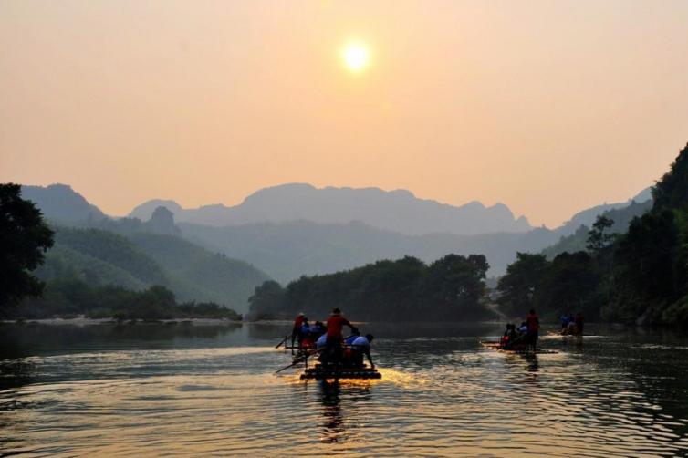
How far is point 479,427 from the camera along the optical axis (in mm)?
20797

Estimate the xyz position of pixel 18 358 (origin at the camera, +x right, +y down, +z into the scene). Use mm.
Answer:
(-22541, 8947, 50719)

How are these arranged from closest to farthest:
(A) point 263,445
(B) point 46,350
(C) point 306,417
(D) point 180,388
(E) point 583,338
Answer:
1. (A) point 263,445
2. (C) point 306,417
3. (D) point 180,388
4. (B) point 46,350
5. (E) point 583,338

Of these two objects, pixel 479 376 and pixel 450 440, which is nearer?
pixel 450 440

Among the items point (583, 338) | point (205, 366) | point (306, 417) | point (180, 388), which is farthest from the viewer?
point (583, 338)

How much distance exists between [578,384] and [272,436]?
1663cm

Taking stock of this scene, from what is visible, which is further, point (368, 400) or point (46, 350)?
point (46, 350)

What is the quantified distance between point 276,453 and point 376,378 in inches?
643

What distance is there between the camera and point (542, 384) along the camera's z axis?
31281 mm

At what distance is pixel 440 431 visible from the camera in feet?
66.3

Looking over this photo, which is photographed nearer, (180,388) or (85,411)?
(85,411)

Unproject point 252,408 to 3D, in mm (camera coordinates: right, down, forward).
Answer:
(-3130, 6120, 24984)

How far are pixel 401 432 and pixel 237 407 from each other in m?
7.50

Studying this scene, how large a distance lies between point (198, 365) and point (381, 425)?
82.3 feet

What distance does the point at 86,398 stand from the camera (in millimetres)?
28562

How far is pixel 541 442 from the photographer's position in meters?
18.8

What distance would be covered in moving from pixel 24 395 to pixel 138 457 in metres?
14.6

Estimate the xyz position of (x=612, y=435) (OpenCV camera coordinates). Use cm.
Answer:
(716, 551, 1950)

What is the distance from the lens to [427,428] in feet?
67.8

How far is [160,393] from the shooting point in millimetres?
29688

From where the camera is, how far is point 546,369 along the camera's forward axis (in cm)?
3859

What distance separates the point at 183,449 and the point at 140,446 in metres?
1.29

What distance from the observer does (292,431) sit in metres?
20.4
